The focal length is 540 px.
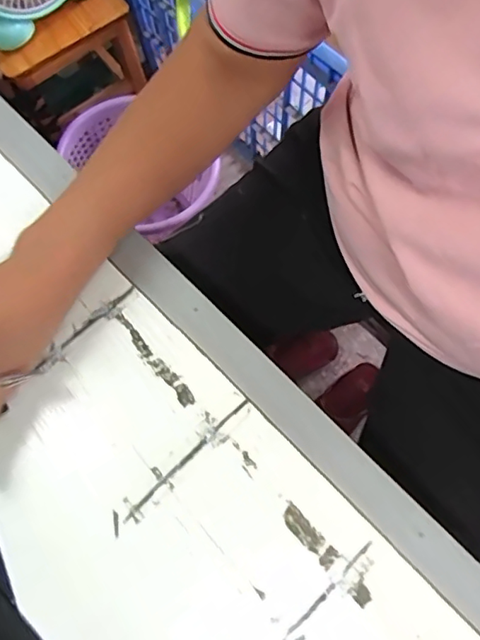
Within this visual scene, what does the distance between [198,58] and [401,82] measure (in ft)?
0.581

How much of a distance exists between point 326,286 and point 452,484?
0.213 meters

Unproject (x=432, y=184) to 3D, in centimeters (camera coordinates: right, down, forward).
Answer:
(11.1, -7.9, 30.3)

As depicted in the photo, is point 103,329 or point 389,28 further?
point 103,329

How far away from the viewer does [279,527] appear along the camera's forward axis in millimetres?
354

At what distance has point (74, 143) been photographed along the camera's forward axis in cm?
94.0

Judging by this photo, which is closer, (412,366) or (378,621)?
(378,621)

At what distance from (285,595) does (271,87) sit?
0.341 meters

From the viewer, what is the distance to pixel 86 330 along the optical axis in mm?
387

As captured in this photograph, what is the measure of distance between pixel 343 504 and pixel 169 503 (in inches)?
4.33

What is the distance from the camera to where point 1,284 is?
0.340 meters

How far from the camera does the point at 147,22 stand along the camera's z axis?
1097mm

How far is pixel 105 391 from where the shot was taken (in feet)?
1.240

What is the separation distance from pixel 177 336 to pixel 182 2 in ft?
2.319

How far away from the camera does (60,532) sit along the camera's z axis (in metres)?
0.354

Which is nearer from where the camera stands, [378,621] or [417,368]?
[378,621]

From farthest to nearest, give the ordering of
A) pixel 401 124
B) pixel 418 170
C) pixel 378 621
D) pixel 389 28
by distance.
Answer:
pixel 378 621 → pixel 418 170 → pixel 401 124 → pixel 389 28

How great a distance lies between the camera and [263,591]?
34.6 centimetres

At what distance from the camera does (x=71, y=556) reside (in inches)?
13.80

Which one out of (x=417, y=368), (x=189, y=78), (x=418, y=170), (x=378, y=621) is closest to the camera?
(x=418, y=170)

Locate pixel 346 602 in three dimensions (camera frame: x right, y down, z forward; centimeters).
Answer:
(6.4, 16.7, 34.2)

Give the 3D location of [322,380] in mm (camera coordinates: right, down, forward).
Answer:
(167, 117, 1109)

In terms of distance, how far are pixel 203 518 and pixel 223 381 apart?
0.085m
